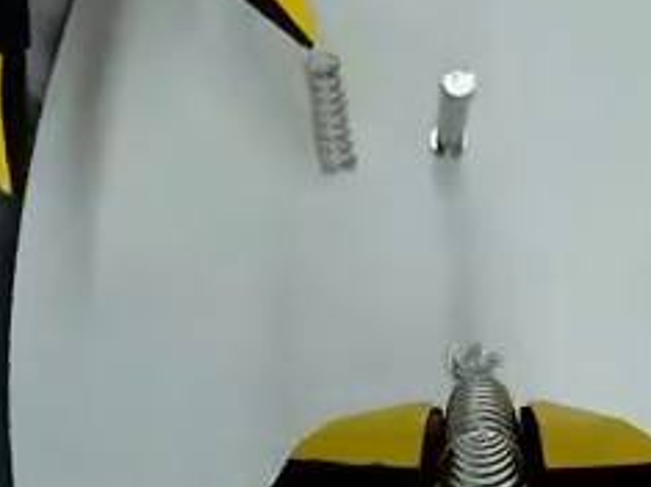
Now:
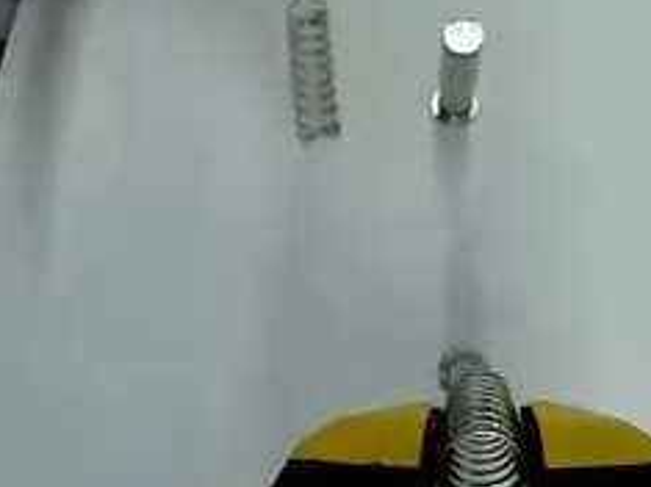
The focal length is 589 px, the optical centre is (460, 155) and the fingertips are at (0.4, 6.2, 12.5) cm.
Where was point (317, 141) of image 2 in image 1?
[335, 175]
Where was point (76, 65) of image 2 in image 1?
[113, 115]
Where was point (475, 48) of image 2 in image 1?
[468, 91]
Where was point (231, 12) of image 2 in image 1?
[252, 64]
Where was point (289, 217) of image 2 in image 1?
[312, 240]
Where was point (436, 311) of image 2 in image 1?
[438, 323]
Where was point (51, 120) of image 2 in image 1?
[92, 166]
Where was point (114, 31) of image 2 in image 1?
[147, 84]
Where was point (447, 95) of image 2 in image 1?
[443, 131]
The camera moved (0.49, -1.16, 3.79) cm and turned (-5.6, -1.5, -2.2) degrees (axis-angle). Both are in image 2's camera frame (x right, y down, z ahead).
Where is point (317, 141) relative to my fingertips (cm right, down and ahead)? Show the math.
Match in image 1: (335, 175)
Lens distortion: small
Without the rotation = (335, 175) rotated by (5.6, 1.5, 2.2) degrees = (351, 113)
Parallax in x = 351 - 317 = 34 px
Pixels from centre = 351 - 460 = -109 px
Depth = (focal length × move right - pixels from centre × move ahead) / parallax = (589 × 0.49 - (-109) × 3.79) / 34 = (288.61 - (-413.11)) / 34 = 701.72 / 34 = 20.6 cm
Right of the camera = (x - centre x) × depth / focal length = (317 - 460) × 20.6 / 589 = -5.0 cm
Down from the camera = (y - centre y) × depth / focal length = (141 - 155) × 20.6 / 589 = -0.5 cm
Offset = (right, down, depth) - fingertips = (-5.0, -0.5, 20.6) - (0.4, 6.2, 12.5) = (-5.4, -6.7, 8.1) cm
If I closed now, would that point be between the fingertips? no
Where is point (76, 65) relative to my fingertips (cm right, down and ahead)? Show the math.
Match in image 1: (113, 115)
Lens distortion: too large to triangulate
Estimated depth ≈ 20.8 cm
Right of the camera ≈ -16.2 cm
Down from the camera ≈ -3.8 cm
Offset = (right, down, depth) - fingertips = (-16.2, -3.8, 20.8) - (0.4, 6.2, 12.5) = (-16.6, -10.0, 8.3) cm
If I closed now, would that point be between the fingertips? no
